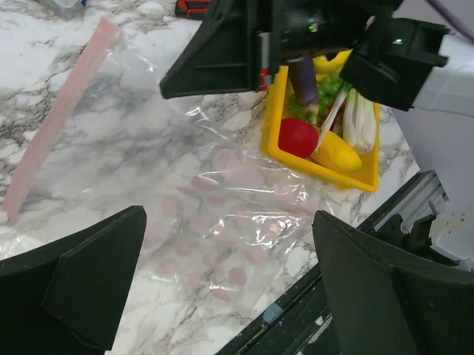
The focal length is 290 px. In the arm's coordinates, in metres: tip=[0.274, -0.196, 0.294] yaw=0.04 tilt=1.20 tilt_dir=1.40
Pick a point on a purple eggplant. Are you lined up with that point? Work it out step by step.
Purple eggplant: at (305, 82)
Going straight down, the gripper lands at: (136, 243)
Error right in the image ≈ 0.245 m
Error up in the image ≈ 0.277 m
Image right, in the arm's axes = (cos(yaw), sin(yaw)) = (cos(0.04), sin(0.04)) = (0.999, 0.040)
Image up, in the arm's axes = (-sin(yaw), cos(yaw)) = (-0.040, 0.999)
Move = error right · image right + error up · image up = 0.245 · (0.999, 0.040) + 0.277 · (-0.040, 0.999) = (0.234, 0.287) m
New position = tip + move = (0.274, -0.196) + (0.234, 0.287) = (0.508, 0.091) m
Length of the move = √(0.234² + 0.287²) = 0.370 m
Lined up (within 0.02 m)? 0.370 ≥ 0.02, so no
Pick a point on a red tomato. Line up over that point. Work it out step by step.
Red tomato: at (297, 137)
Going straight down, the gripper lands at: (136, 243)
Error right in the image ≈ 0.219 m
Error up in the image ≈ 0.166 m
Image right, in the arm's axes = (cos(yaw), sin(yaw)) = (cos(0.04), sin(0.04)) = (0.999, 0.040)
Image up, in the arm's axes = (-sin(yaw), cos(yaw)) = (-0.040, 0.999)
Move = error right · image right + error up · image up = 0.219 · (0.999, 0.040) + 0.166 · (-0.040, 0.999) = (0.212, 0.175) m
New position = tip + move = (0.274, -0.196) + (0.212, 0.175) = (0.486, -0.021) m
Length of the move = √(0.212² + 0.175²) = 0.275 m
Already lined up (within 0.02 m)? 0.275 ≥ 0.02, so no
